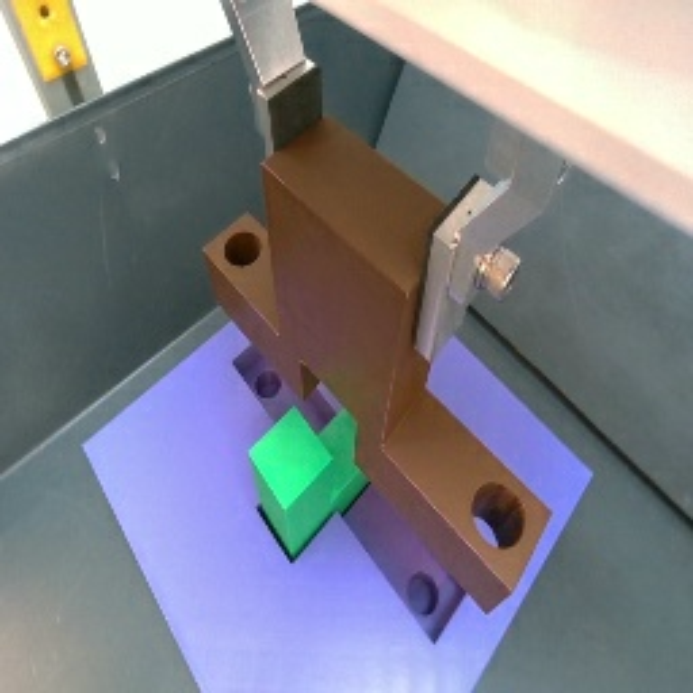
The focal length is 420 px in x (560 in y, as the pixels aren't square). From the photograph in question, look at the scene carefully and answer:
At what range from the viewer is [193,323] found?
377 millimetres

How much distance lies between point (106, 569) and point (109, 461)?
0.064m

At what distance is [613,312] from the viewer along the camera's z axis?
0.326 metres

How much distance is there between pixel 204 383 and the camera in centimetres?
28.6

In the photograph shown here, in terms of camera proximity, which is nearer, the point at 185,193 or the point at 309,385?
the point at 309,385

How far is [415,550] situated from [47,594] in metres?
0.238

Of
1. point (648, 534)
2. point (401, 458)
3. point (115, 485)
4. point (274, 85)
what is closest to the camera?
point (274, 85)

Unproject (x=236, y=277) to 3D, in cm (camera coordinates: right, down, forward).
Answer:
(-5.0, -2.5, 20.7)

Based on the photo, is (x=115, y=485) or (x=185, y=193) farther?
(x=185, y=193)

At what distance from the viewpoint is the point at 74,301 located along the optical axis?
0.302 metres

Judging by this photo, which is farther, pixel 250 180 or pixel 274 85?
pixel 250 180

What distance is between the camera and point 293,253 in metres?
0.147

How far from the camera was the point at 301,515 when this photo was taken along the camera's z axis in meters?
0.214

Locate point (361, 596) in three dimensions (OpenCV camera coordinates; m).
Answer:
(0.012, 0.102, 0.229)

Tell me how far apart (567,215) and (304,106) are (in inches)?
11.12

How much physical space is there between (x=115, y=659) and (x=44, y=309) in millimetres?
179

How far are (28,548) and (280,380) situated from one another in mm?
189

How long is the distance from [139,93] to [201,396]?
163 millimetres

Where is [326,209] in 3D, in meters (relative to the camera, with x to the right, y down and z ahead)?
(-0.004, -0.031, 0.126)

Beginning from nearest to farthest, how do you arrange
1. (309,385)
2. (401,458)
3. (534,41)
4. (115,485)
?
(534,41)
(401,458)
(309,385)
(115,485)

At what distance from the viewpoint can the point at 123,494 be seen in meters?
0.249

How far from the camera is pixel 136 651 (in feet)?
0.850

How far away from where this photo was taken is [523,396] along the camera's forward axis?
35.5 centimetres
